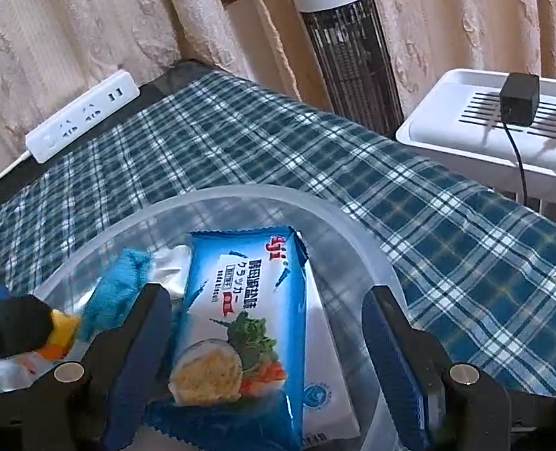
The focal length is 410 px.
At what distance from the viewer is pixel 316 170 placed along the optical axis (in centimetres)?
27.2

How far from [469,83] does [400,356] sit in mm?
547

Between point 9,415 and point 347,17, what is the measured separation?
1.912 feet

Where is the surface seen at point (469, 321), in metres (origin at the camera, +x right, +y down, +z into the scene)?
(0.080, 0.042, 0.157)

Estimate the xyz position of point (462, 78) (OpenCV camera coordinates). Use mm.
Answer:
(271, -207, 530)

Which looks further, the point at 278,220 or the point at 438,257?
the point at 278,220

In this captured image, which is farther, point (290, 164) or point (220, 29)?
point (220, 29)

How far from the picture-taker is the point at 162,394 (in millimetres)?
131

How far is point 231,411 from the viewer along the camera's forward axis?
122 millimetres

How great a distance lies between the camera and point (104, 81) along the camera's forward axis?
535mm

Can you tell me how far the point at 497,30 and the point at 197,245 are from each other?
2.905 ft

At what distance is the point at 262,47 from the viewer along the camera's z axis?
1.936 feet

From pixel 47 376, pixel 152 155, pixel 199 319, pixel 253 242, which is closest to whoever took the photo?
pixel 47 376

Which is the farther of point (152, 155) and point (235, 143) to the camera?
point (152, 155)

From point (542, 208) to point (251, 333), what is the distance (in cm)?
38.8

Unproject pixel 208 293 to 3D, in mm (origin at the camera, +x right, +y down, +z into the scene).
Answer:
(-27, 27, 160)

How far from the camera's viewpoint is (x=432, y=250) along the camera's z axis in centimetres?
19.2

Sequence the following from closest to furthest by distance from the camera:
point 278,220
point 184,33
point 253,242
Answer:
point 253,242, point 278,220, point 184,33

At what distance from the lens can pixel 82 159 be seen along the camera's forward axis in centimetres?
45.8

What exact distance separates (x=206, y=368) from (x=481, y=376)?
9.0cm

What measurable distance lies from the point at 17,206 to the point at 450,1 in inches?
31.93

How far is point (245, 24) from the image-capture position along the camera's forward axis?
557 mm

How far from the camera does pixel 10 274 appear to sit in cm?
32.8
